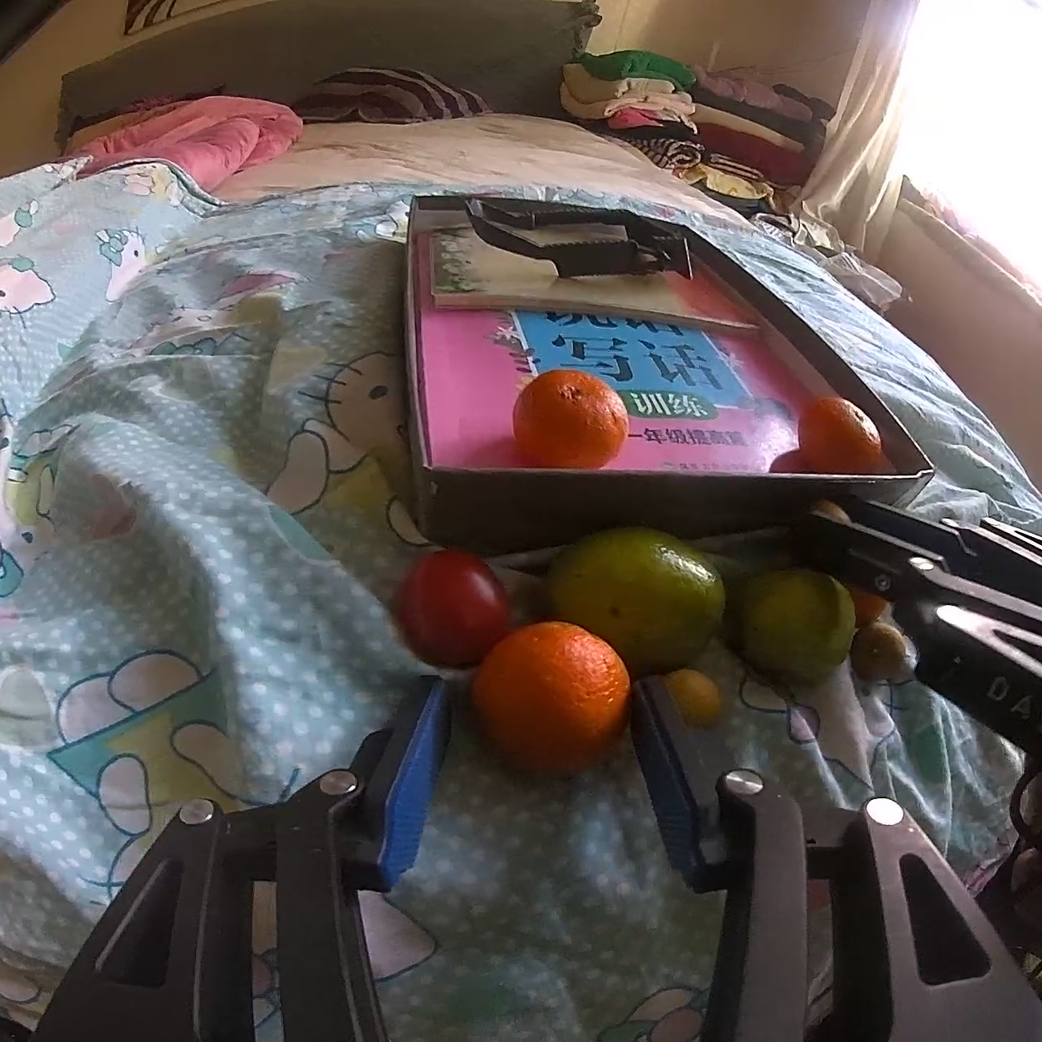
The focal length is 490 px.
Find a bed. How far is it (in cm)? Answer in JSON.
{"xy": [147, 561], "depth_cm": 11.7}
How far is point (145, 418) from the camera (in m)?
0.152
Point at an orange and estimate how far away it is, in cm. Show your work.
Position in the image: (550, 696)
Opposite edges: (469, 691), (628, 704)
Apparent span = sqrt((628 - 469)^2 + (704 - 691)^2) = 160 px
Physical span ≈ 3.8 cm
Distance = focal length * physical span / apparent span = 490 * 3.8 / 160 = 11.6 cm
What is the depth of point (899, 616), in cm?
10.8
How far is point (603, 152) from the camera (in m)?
0.774
